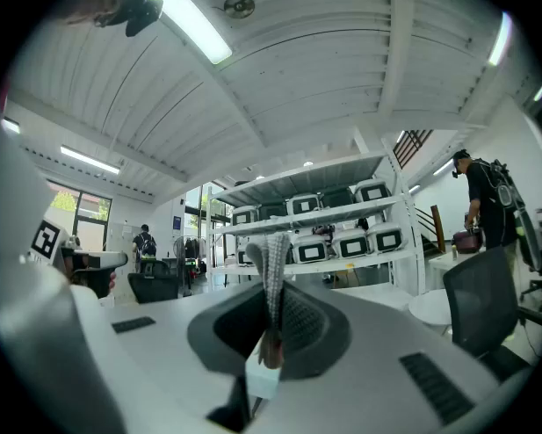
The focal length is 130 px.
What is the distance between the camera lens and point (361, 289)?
118.1cm

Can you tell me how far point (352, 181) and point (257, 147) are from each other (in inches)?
62.22

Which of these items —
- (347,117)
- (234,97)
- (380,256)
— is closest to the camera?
(380,256)

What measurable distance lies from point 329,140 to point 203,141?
79.60 inches

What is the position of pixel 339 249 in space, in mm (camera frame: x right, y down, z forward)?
(593, 281, 1055)

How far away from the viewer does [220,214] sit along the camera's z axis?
5.923 m

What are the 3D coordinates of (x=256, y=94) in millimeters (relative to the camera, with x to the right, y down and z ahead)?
(-187, -1495, 1253)

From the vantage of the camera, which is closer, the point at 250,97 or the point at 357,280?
the point at 250,97

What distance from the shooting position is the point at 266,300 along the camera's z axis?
0.089 metres

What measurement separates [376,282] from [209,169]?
13.397ft

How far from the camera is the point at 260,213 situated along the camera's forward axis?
51.83 inches

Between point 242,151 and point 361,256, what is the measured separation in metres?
2.347

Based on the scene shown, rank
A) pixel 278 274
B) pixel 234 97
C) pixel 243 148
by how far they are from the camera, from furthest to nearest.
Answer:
1. pixel 243 148
2. pixel 234 97
3. pixel 278 274

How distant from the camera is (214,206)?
5.897 metres

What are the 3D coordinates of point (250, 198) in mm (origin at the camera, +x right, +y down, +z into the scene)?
(-271, -242, 1750)

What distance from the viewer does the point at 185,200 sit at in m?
4.573

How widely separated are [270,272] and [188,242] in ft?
16.853

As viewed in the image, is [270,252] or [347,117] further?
[347,117]

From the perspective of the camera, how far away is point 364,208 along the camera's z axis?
0.896 metres

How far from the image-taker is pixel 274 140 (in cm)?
198.7

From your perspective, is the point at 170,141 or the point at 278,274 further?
the point at 170,141

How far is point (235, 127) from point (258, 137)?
0.395 m

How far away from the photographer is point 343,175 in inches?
50.66
